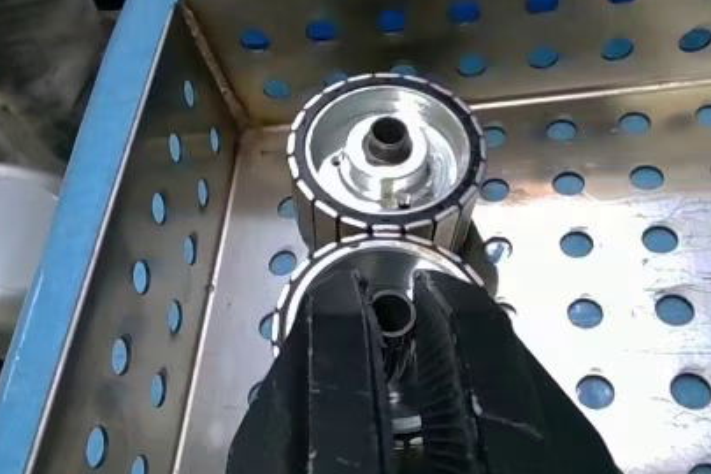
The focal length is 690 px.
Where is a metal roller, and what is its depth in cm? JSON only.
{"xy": [387, 151], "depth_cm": 12.0}
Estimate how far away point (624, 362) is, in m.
0.13
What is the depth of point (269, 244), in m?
0.16
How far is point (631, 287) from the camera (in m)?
0.13
